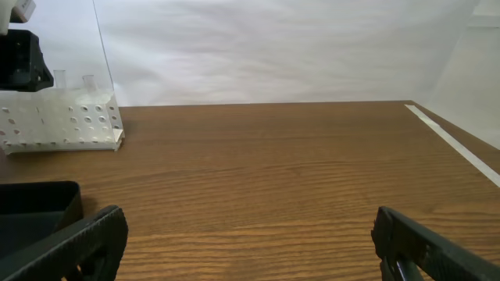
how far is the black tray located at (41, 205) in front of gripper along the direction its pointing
13.2 centimetres
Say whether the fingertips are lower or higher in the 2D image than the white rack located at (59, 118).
lower
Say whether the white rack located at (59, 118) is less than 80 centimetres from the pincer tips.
yes
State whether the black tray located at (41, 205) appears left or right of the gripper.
left
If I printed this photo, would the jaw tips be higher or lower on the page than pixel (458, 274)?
higher
